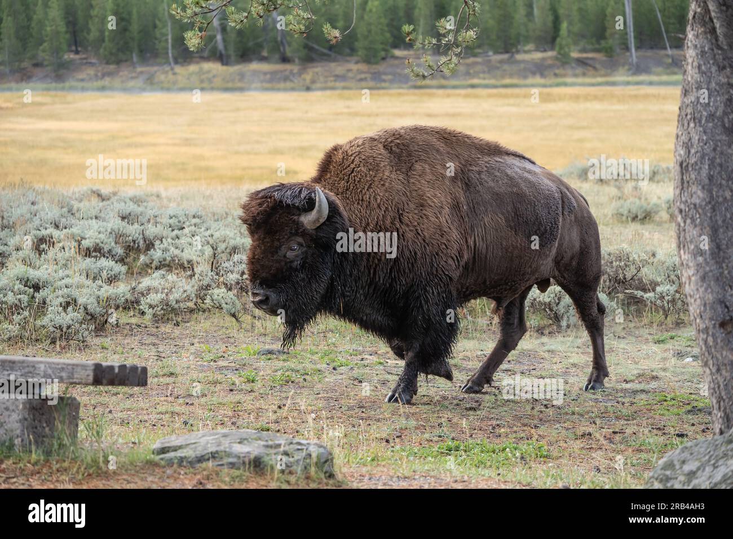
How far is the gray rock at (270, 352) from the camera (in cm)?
913.3
